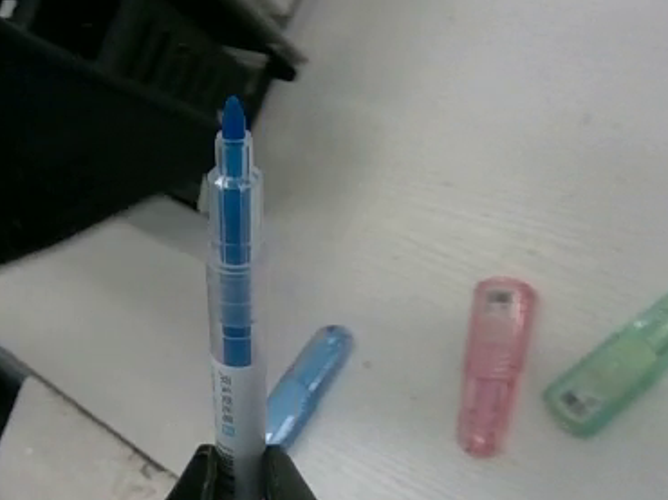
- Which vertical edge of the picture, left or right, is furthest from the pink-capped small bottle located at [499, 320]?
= left
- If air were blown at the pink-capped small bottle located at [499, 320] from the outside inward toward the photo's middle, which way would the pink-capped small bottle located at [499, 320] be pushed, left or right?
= left
